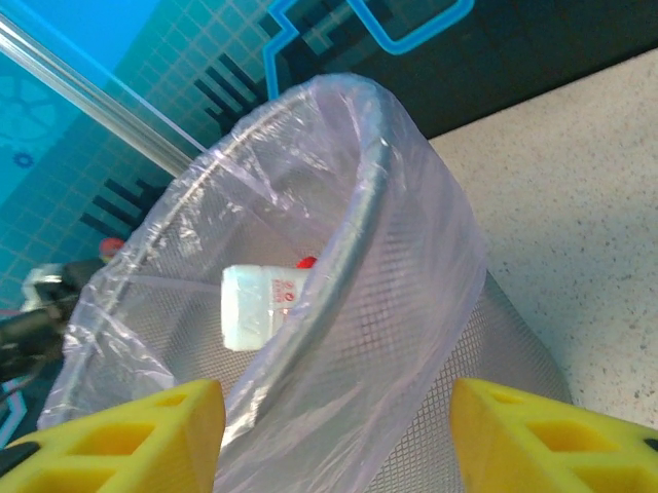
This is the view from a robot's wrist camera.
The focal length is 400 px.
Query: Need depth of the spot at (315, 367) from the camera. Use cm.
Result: 12.1 cm.
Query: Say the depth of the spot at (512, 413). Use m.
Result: 0.072 m.
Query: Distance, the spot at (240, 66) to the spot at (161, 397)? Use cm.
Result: 65.6 cm.
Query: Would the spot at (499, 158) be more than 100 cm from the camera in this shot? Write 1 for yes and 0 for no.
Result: 0
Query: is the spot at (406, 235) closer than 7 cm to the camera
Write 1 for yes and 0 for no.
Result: 0
